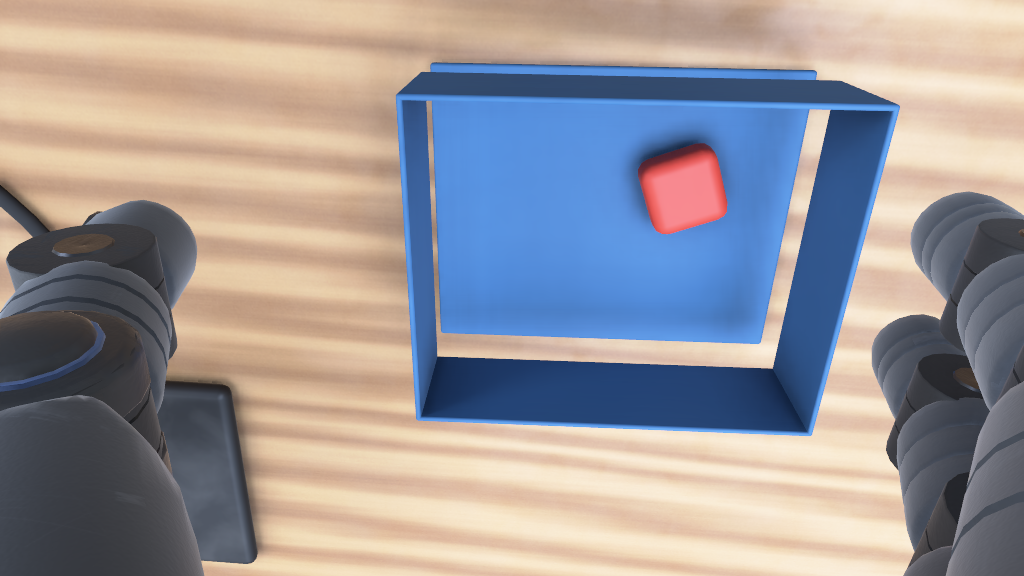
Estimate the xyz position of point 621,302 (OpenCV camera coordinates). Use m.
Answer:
(0.073, 0.010, 0.443)

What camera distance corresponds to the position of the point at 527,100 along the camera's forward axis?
0.292m

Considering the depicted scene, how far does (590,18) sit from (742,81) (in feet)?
0.304

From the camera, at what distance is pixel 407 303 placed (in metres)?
0.456

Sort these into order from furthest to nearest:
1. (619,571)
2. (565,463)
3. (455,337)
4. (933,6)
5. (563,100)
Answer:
(619,571), (565,463), (455,337), (933,6), (563,100)

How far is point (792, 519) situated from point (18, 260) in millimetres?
547

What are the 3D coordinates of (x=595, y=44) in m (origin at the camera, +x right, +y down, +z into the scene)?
(0.047, -0.138, 0.376)

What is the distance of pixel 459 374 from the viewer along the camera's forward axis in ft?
1.349

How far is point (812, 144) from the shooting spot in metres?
0.395

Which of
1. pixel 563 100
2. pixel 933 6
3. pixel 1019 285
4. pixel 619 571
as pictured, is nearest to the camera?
pixel 1019 285

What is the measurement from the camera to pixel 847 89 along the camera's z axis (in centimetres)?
31.9

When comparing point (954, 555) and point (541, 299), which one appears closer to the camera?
point (954, 555)

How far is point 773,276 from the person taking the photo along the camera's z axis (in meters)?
0.430

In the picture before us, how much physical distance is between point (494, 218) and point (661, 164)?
10.9 cm

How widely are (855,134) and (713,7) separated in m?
0.107

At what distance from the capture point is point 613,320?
0.450 m

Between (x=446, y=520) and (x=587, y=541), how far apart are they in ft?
0.385

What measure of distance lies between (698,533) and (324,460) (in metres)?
0.306

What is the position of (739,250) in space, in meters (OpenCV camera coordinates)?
(0.145, -0.024, 0.423)

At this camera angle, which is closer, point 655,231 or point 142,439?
point 142,439

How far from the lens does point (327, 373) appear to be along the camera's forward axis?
1.591 ft

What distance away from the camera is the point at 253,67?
0.390 metres

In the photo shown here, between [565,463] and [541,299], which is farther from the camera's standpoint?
[565,463]
